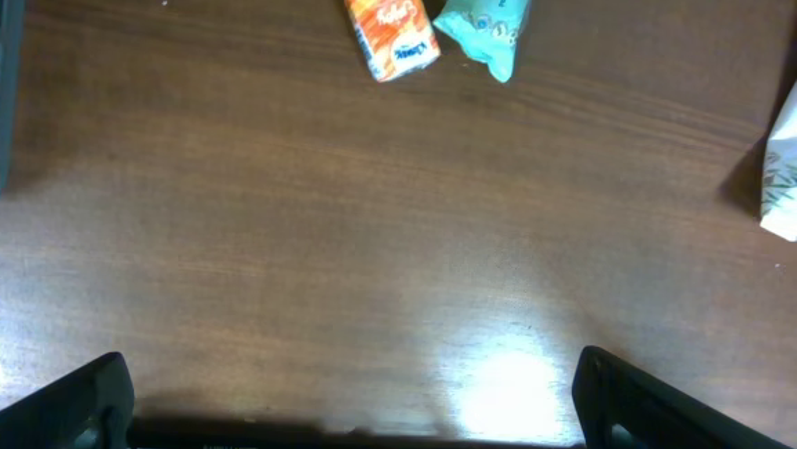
Question: how much left or right till im lined up with the orange carton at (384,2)
Reply in plain English.
Answer: Compared with the fingertips, the orange carton sits off to the side by 22 millimeters right.

Question: Please tell me if, in the camera image, the end effector must shift up or down to be aimed at the orange carton. Reply in plain English.
Answer: To face the orange carton head-on, the arm should shift in its camera frame up.

Question: need to line the fingers up with the mint-green packet at (482,20), which way, left or right? Reply in plain English.
Answer: The mint-green packet at (482,20) lies to the gripper's right.

Question: Compute the up-down displacement of the mint-green packet at (482,20) from the gripper's pointing axis in the tool frame. Reply in plain English.
Answer: Relative to where the jaws point in the wrist view, the mint-green packet at (482,20) is 57 millimeters up.

